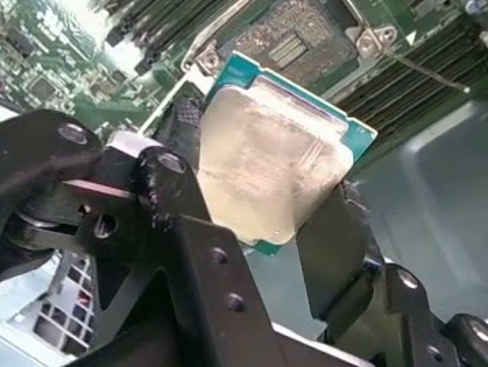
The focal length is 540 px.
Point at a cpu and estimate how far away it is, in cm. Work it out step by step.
Pixel: (269, 169)
Edge pixels: (201, 122), (326, 195)
Apparent size = sqrt((326 - 201)^2 + (195 - 122)^2) = 145 px
Real size ≈ 4.1 cm
Distance = focal length * real size / apparent size = 540 * 4.1 / 145 = 15.3 cm
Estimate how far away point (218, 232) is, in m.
0.09
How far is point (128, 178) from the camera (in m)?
0.11
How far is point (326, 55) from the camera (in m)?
0.29
